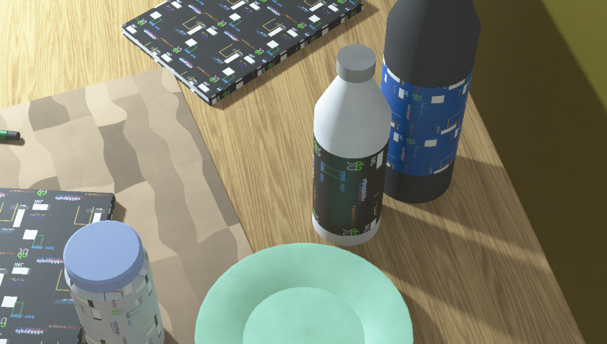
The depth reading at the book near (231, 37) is 989 millimetres.
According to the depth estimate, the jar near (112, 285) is 643 millimetres from the camera.
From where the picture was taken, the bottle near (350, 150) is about 724 millimetres away.
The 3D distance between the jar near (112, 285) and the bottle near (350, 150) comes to 214 millimetres.
